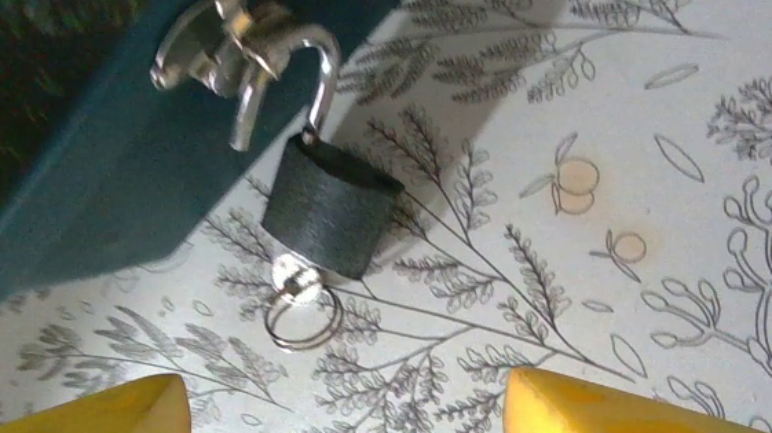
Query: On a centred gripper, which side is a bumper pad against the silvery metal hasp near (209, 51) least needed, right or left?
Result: right
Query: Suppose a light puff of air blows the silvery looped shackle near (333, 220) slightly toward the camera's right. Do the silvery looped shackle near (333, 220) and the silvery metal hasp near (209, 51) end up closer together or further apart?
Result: further apart
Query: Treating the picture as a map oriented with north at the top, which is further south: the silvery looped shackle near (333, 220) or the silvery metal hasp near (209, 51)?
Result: the silvery looped shackle
